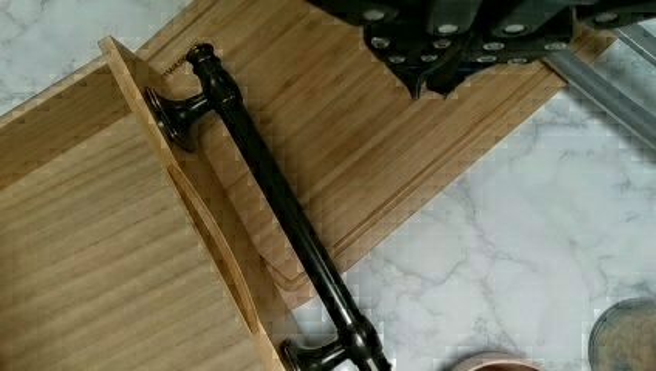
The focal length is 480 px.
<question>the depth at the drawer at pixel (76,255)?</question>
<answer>43.4 cm</answer>
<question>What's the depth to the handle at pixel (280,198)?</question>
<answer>36.7 cm</answer>
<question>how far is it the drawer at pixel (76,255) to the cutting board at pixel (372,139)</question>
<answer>28.8 cm</answer>
